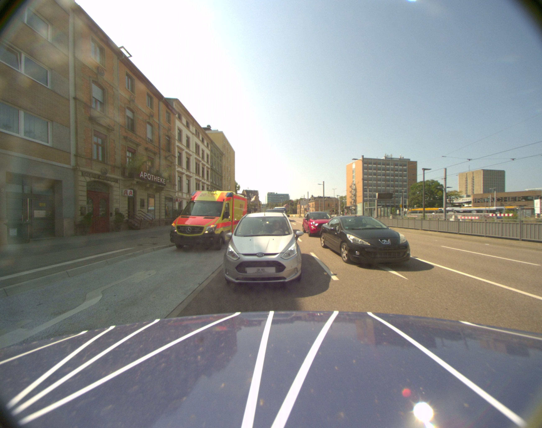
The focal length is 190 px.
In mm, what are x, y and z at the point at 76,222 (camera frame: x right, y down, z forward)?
(-13070, 424, 12695)

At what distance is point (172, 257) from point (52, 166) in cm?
1136

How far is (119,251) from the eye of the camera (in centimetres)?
764

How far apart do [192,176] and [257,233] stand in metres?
28.7

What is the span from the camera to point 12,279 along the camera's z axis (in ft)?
14.1

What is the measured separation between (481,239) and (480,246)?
1232mm

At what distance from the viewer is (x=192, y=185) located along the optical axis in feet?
101

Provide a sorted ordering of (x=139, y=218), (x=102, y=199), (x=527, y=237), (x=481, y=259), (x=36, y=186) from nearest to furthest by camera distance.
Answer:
(x=481, y=259) < (x=527, y=237) < (x=36, y=186) < (x=102, y=199) < (x=139, y=218)

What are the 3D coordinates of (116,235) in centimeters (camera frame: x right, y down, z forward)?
(-1144, 145, 1397)

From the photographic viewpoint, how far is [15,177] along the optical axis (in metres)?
10.2

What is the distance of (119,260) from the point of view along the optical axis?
5.90 meters

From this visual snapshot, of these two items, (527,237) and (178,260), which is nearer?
(178,260)

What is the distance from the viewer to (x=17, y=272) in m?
4.88

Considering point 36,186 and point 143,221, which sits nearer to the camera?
point 36,186

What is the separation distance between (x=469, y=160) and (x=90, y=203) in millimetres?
28091

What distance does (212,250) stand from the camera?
332 inches

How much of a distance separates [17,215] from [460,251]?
21.9 meters

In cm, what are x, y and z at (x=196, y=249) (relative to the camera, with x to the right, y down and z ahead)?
(-292, 128, 735)

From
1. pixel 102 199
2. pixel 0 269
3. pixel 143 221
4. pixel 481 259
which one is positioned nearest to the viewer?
pixel 0 269

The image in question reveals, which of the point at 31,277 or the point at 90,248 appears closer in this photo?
the point at 31,277

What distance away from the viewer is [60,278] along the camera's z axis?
4297 millimetres

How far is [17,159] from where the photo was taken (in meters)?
9.92

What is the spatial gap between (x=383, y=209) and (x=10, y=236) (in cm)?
4528
